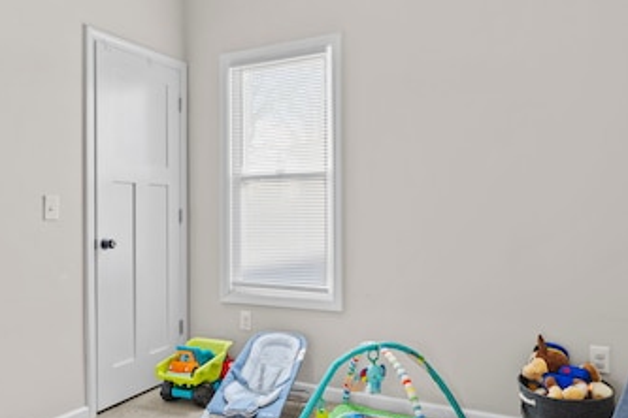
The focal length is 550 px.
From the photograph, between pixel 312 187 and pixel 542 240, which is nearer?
pixel 542 240

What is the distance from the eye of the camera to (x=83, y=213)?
9.51ft

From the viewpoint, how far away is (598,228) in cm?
263

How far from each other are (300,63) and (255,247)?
1.18 metres

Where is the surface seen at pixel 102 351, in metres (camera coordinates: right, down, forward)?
(-1.18, 0.79, 2.99)

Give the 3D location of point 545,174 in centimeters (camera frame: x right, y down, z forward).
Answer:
(112, -17, 273)

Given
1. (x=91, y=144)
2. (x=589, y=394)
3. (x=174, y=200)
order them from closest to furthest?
(x=589, y=394), (x=91, y=144), (x=174, y=200)

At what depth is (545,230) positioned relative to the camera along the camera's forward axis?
8.96 feet

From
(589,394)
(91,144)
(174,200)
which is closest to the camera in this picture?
(589,394)

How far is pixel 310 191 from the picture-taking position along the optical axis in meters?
3.33

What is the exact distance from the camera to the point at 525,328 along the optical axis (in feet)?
9.05

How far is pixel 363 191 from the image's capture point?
10.3 feet

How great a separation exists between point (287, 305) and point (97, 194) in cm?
128

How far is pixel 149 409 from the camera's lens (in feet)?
10.0

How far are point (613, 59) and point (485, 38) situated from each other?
59 cm

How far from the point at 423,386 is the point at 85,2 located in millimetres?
2761

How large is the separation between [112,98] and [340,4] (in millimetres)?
1410

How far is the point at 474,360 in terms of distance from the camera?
2.86 metres

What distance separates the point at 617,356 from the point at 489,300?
604mm

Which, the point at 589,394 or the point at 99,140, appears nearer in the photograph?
the point at 589,394

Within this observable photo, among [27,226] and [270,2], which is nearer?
[27,226]

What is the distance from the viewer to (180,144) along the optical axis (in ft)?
11.7

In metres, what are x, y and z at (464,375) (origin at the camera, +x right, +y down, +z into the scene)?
(0.78, 0.87, 2.88)
